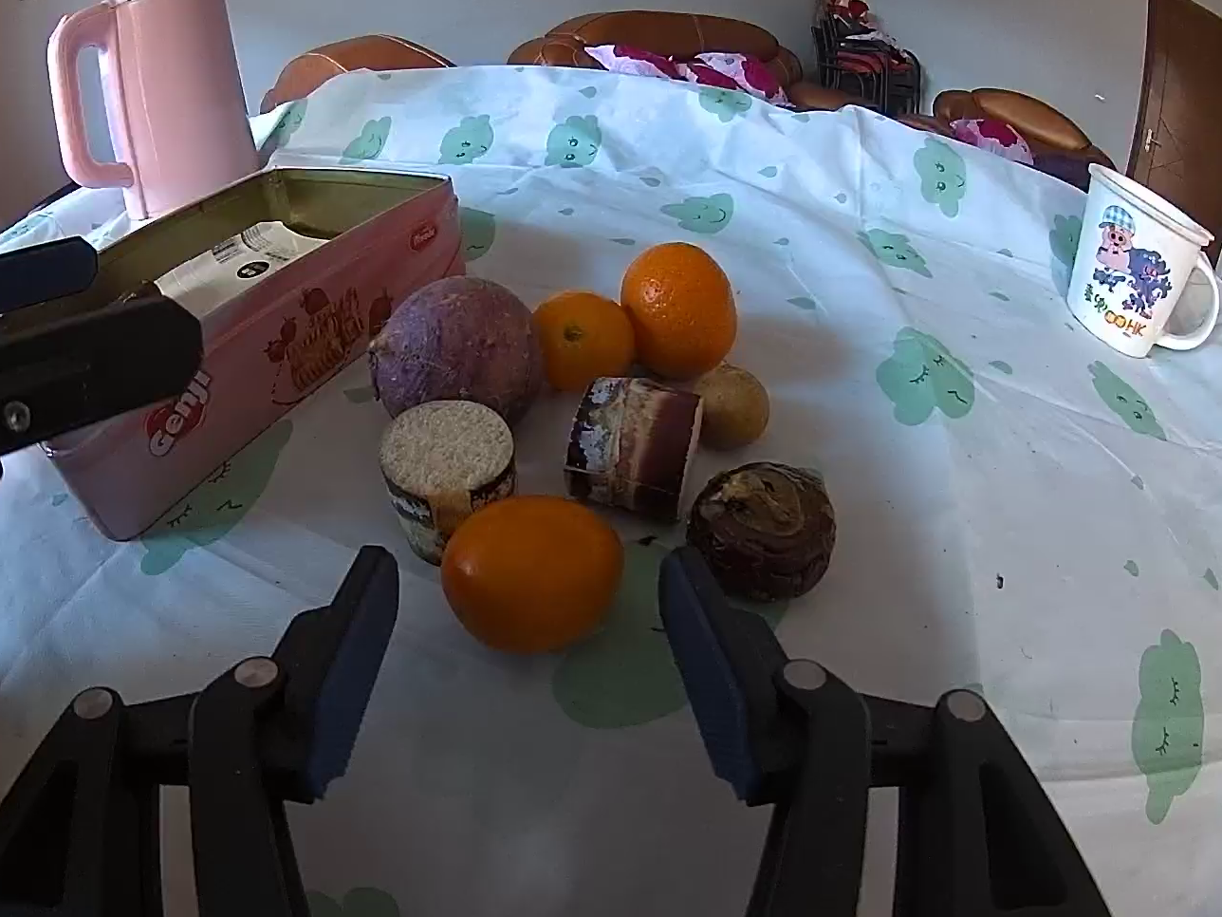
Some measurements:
grip width for the yellow-brown round fruit at (530, 570) - 0.04 m.
the yellow-brown round fruit at (530, 570) distance from lens - 0.11 m.
Euclidean distance the pink kettle at (173, 91) to the yellow-brown round fruit at (530, 570) - 0.49 m.
